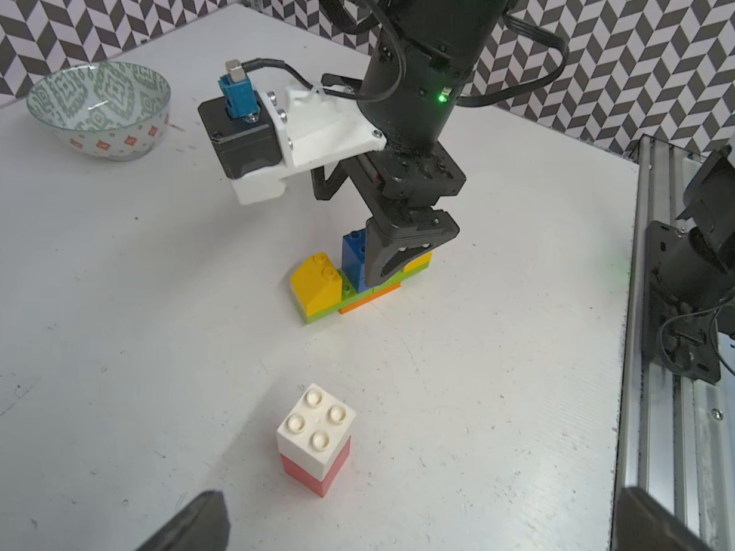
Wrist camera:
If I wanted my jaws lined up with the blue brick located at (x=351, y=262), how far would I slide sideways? I'd say 34 mm to the left.
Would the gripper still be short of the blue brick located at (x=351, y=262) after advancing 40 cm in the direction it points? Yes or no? no
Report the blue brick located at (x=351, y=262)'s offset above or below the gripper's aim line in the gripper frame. Go 55 mm down.
